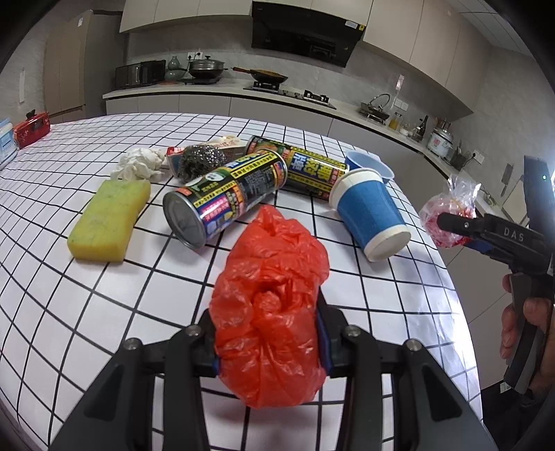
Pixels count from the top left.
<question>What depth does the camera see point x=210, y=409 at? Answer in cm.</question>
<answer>9.2</answer>
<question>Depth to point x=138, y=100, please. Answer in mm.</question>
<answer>1269</answer>
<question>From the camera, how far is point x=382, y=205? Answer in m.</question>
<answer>0.188</answer>
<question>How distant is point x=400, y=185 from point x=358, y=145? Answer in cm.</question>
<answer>58.5</answer>
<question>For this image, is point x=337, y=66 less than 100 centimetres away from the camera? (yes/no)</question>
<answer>no</answer>
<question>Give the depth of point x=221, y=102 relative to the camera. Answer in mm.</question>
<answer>1322</answer>
